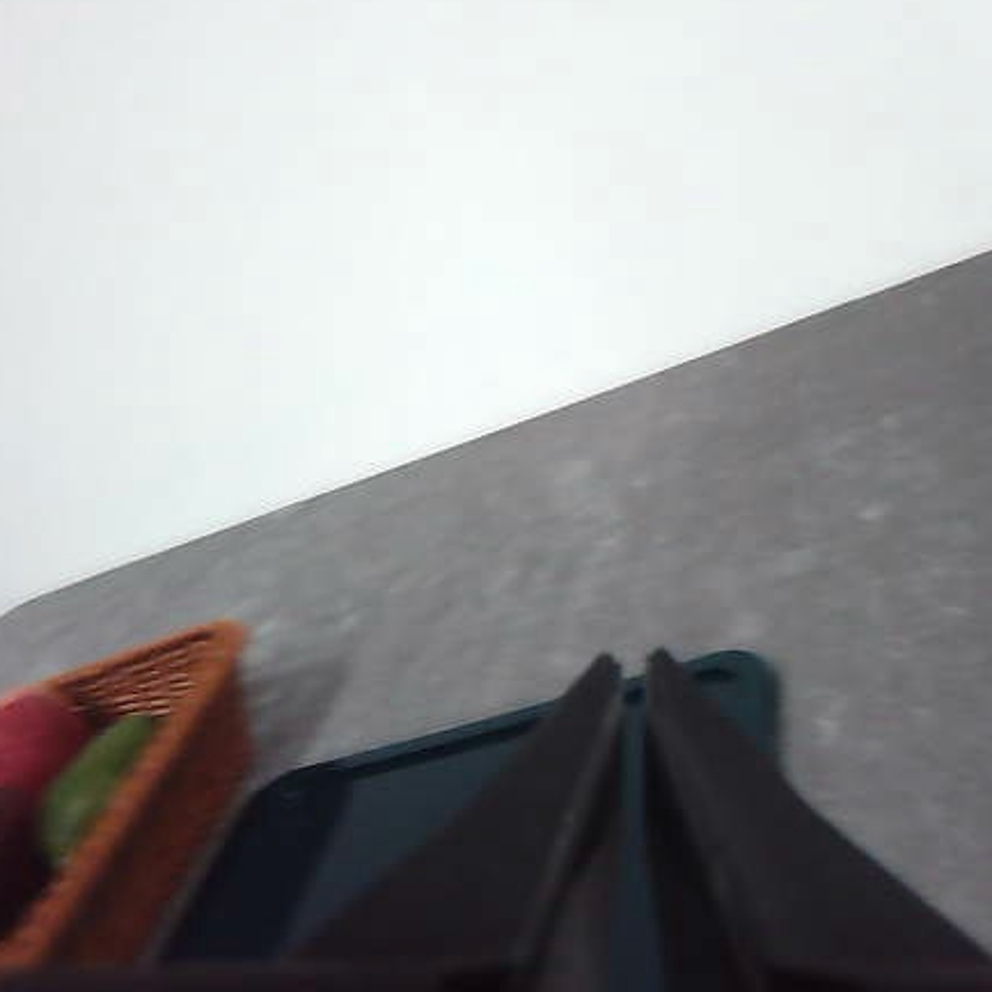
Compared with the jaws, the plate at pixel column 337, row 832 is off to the left.
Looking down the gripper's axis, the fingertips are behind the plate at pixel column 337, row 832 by 25.3 cm.
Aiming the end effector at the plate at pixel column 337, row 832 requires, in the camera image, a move down.
